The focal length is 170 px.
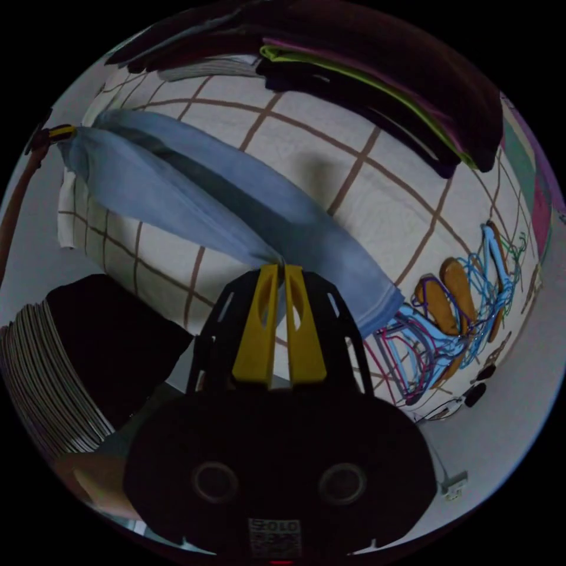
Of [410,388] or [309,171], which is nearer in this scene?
[309,171]

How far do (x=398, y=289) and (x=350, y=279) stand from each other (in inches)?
4.81

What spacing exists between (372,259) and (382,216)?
0.094 meters

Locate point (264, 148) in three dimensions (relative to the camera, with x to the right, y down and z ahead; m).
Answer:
(-0.040, -0.282, 0.263)

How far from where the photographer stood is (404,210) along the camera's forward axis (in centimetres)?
28.0

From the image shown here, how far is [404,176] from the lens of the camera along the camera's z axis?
25.2 cm

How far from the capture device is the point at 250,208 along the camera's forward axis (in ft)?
0.992

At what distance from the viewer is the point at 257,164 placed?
270mm

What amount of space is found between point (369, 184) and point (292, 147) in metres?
0.174

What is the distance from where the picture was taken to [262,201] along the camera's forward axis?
296 mm

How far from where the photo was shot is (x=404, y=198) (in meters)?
0.271

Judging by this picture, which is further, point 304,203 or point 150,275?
point 150,275

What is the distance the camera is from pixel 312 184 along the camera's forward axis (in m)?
0.285

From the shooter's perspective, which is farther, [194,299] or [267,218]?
[194,299]

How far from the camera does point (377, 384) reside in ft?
1.549

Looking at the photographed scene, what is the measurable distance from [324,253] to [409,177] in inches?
10.58

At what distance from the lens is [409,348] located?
1.330 ft

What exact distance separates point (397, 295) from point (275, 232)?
30.1 cm

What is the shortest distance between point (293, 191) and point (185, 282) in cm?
35.3

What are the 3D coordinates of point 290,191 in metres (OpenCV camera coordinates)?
(0.012, -0.187, 0.287)

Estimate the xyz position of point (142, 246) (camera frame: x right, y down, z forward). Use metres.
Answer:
(-0.411, -0.126, 0.369)
